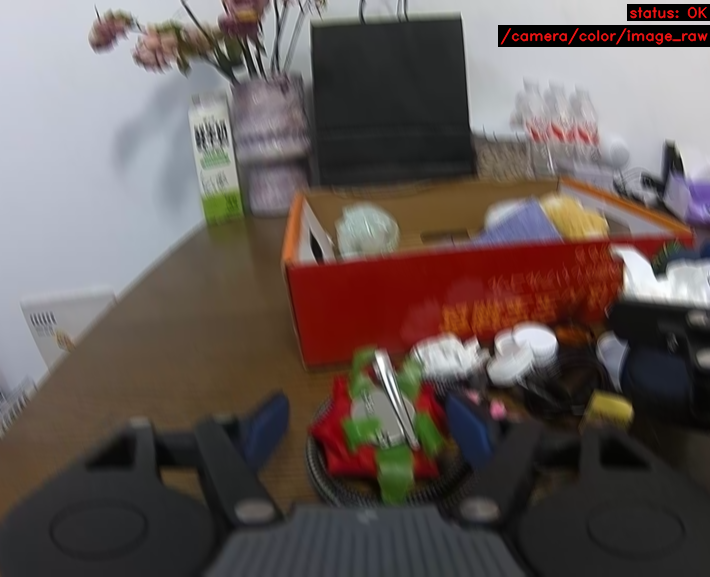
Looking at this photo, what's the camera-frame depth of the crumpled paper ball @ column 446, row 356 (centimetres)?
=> approximately 21.1 cm
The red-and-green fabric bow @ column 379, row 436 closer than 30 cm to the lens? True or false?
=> true
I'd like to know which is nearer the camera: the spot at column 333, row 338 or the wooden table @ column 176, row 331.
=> the spot at column 333, row 338
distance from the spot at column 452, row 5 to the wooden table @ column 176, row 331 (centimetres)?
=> approximately 73.5 cm
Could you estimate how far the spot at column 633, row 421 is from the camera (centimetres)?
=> approximately 16.4 cm
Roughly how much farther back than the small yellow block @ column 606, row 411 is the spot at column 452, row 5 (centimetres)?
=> approximately 44.4 cm
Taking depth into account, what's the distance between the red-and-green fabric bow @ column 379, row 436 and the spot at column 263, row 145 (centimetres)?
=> approximately 56.1 cm
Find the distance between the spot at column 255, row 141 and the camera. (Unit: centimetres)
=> approximately 59.4 cm
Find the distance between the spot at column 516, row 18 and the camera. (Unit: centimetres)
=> approximately 58.3 cm
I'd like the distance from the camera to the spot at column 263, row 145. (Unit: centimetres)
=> approximately 59.5 cm
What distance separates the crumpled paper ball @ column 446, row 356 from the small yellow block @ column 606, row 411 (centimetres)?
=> approximately 9.6 cm
